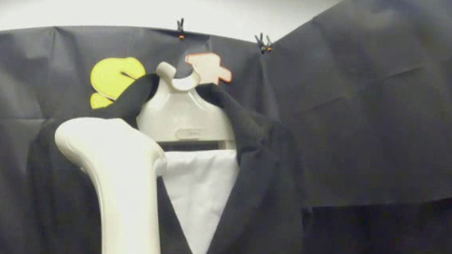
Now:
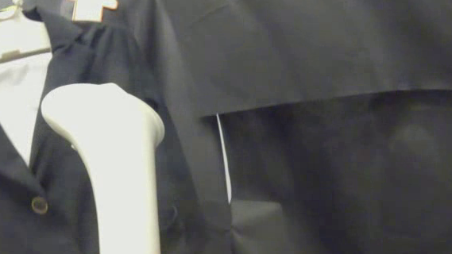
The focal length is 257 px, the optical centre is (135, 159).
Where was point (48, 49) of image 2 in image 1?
[228, 145]
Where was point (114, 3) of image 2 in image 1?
[229, 75]
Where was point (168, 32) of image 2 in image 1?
[276, 113]
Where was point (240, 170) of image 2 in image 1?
out of view
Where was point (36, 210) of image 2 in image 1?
out of view
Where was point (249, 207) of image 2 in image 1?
out of view
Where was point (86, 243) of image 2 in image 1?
out of view
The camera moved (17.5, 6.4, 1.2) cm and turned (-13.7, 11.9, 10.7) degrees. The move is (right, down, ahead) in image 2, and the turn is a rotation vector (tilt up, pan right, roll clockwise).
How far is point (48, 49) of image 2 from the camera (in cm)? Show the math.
Same point in image 1: (228, 145)
Lens distortion: too large to triangulate
Depth by eye: about 32.7 cm
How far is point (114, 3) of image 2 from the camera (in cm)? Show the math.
Same point in image 1: (229, 75)
Lens distortion: too large to triangulate
Depth by eye: about 85.4 cm
